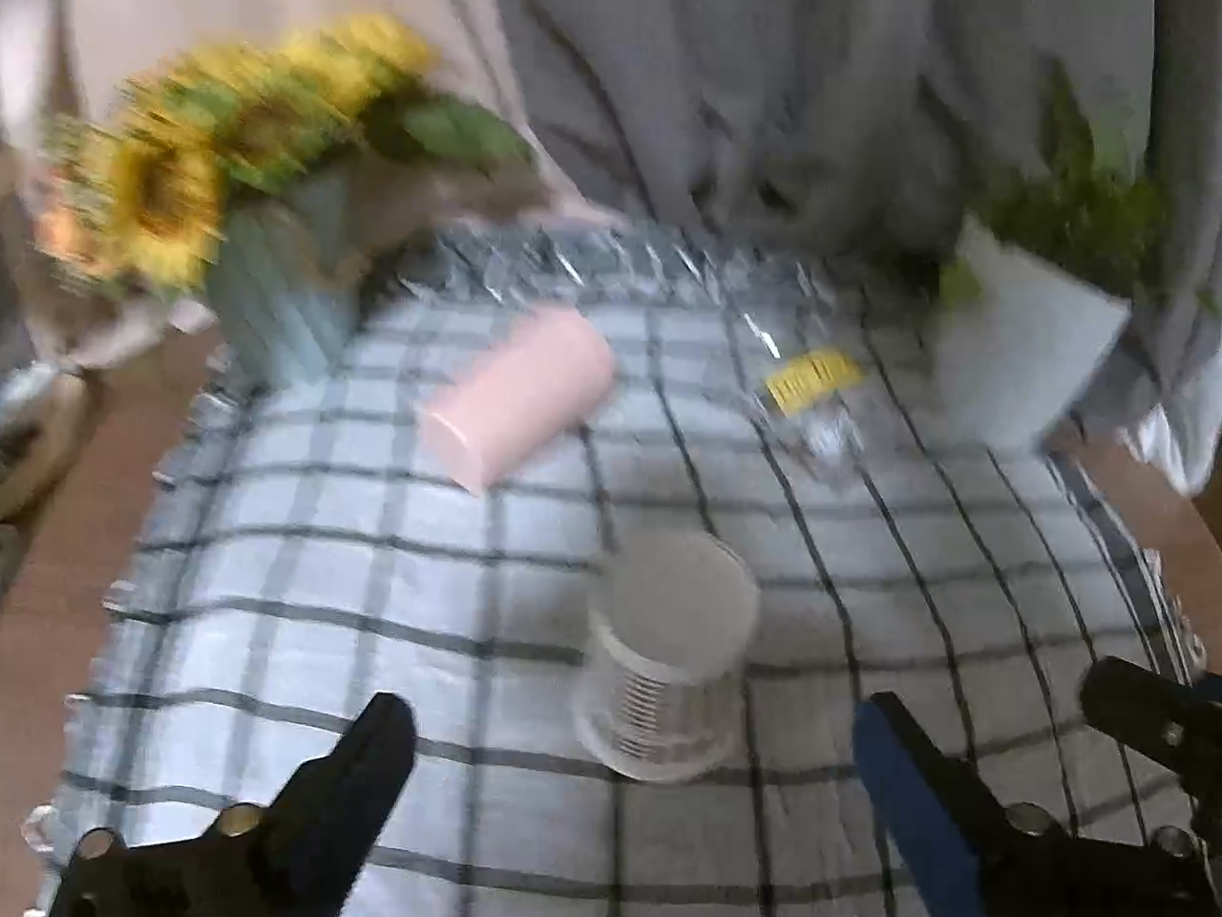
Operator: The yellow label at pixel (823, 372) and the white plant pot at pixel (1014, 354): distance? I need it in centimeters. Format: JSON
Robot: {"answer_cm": 16.3}
